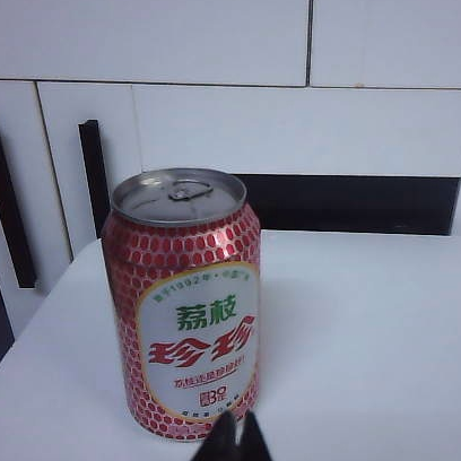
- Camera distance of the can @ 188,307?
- roughly 19.9 cm
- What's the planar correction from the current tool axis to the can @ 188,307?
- left 3.0 cm / down 5.0 cm
